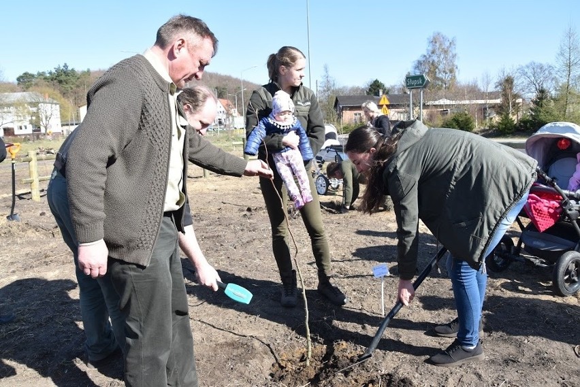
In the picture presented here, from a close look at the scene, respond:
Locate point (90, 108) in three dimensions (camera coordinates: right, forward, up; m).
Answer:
(-0.74, 1.71, 0.32)

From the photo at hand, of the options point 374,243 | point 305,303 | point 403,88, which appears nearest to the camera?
point 305,303

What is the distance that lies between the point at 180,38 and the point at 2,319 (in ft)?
10.0

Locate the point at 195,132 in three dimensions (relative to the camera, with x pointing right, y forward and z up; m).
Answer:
(-0.53, 2.57, 0.34)

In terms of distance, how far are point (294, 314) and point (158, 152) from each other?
7.50 ft

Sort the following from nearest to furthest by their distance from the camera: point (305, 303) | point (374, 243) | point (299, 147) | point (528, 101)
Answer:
point (305, 303) < point (299, 147) < point (374, 243) < point (528, 101)

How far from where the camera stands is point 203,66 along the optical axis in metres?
2.10

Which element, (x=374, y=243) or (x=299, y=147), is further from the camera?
(x=374, y=243)

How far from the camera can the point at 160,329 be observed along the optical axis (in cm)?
203

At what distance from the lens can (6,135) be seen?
63.9 metres

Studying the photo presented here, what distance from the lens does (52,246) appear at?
5.98 metres

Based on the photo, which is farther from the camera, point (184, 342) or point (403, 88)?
point (403, 88)

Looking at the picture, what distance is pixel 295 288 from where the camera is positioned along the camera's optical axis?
155 inches

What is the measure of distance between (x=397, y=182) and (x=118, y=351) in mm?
2216

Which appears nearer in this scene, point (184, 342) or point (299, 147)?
point (184, 342)

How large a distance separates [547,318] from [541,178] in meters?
1.42

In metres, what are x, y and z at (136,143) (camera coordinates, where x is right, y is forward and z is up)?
(-0.61, 1.81, 0.20)

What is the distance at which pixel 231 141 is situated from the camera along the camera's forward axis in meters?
35.7

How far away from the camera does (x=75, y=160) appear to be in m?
1.65

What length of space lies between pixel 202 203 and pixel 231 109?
53.0 metres

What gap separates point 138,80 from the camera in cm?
179

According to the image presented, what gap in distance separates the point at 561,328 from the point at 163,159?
10.3ft

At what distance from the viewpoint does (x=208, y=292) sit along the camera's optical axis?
433cm
